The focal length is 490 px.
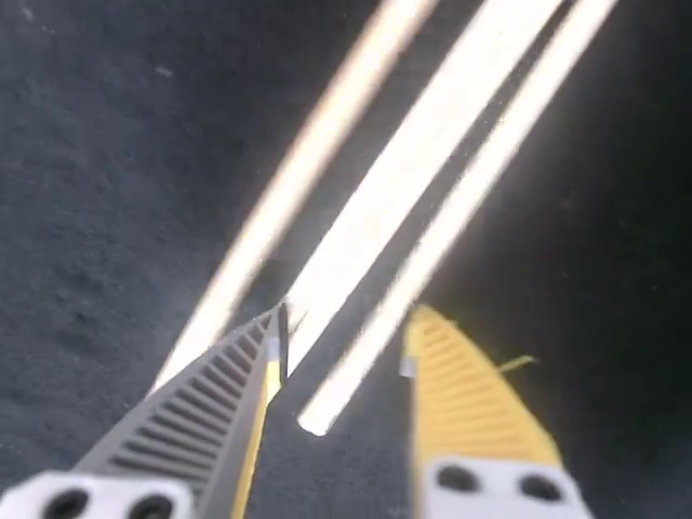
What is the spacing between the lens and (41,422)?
137 millimetres

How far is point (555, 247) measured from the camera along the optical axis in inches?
4.69

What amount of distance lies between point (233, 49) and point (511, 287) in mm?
85

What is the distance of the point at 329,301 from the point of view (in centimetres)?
12.4

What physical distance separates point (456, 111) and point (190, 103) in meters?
0.057

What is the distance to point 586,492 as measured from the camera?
0.497 feet

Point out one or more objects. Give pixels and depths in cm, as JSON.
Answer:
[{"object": "black cloth", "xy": [88, 162], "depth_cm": 10.9}]

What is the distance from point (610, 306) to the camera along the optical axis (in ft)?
0.414

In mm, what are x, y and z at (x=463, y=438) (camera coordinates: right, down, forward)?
(22, 32, 85)

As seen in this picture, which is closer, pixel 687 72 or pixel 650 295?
pixel 687 72

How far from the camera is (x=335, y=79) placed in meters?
0.103

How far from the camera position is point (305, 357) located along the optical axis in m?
0.131

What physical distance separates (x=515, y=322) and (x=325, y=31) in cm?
8.4

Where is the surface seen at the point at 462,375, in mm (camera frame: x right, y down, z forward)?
(27, 25, 102)

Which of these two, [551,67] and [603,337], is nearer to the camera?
[551,67]

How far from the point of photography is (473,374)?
0.102 meters

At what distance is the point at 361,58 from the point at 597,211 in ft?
0.213

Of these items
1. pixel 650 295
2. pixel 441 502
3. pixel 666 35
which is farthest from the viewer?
pixel 650 295
